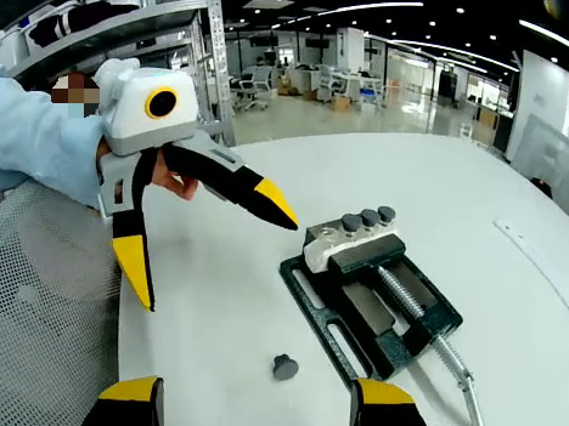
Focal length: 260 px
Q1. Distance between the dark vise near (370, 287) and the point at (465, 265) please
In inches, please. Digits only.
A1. 6.6

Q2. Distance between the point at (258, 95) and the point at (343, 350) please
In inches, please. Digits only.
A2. 184.2

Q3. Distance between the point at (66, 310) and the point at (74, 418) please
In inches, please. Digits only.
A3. 4.3

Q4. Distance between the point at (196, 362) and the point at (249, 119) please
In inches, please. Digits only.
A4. 157.1

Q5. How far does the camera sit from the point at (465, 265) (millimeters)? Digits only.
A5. 266

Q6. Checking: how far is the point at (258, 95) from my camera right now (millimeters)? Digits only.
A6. 4258

